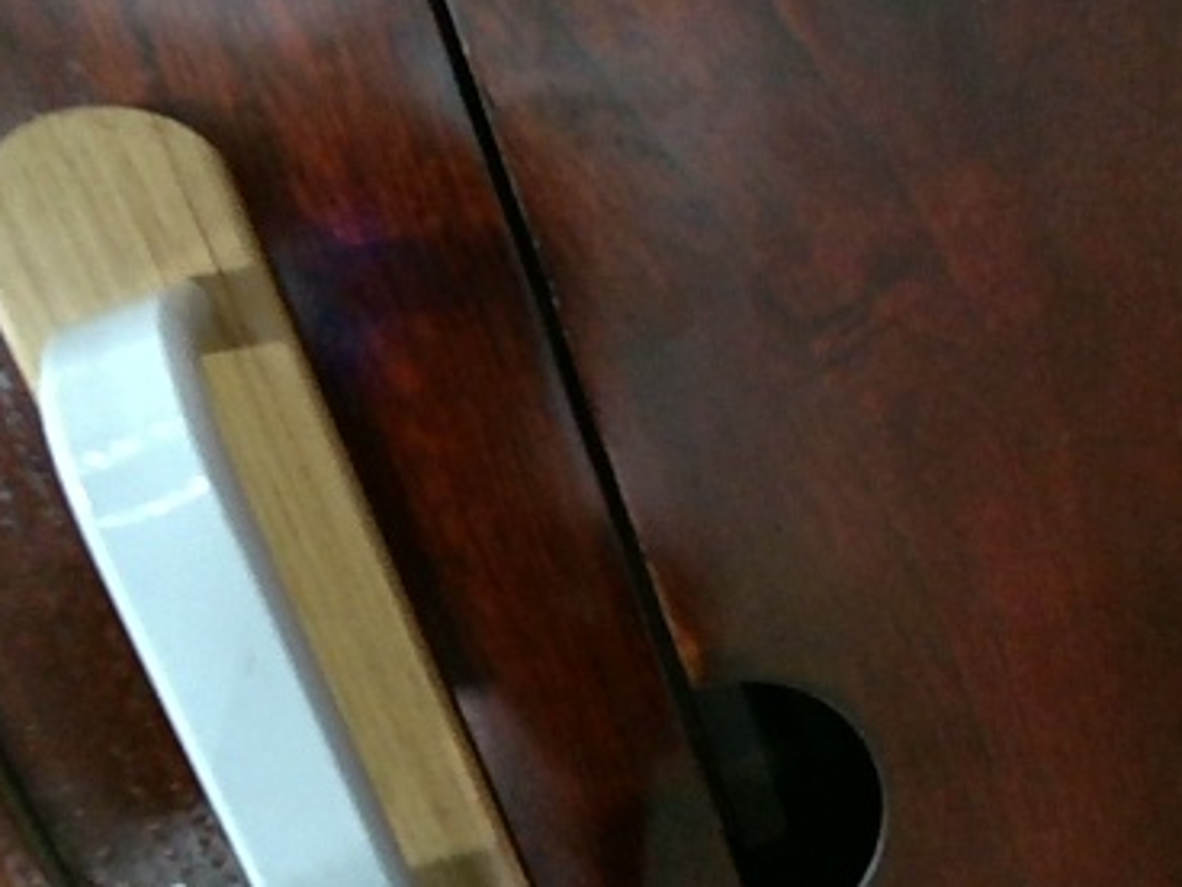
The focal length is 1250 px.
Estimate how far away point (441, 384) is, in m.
0.146
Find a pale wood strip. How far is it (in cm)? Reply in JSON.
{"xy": [335, 589], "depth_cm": 14.6}
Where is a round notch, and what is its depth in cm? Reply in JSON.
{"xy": [817, 801], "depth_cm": 16.7}
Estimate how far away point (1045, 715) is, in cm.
16.8
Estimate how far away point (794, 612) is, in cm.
15.9
